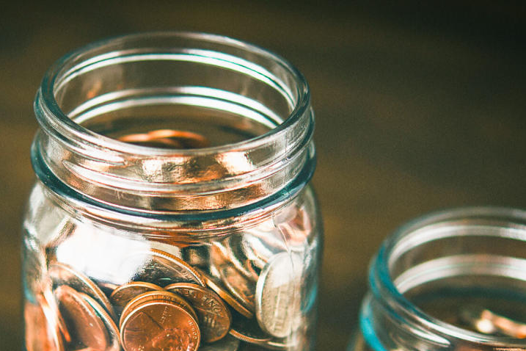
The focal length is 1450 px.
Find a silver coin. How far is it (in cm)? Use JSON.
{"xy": [279, 294], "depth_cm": 35.0}
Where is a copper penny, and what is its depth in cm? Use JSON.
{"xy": [159, 335], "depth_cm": 33.7}
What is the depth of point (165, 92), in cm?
39.3
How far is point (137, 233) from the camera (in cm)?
34.0
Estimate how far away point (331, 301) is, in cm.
46.4
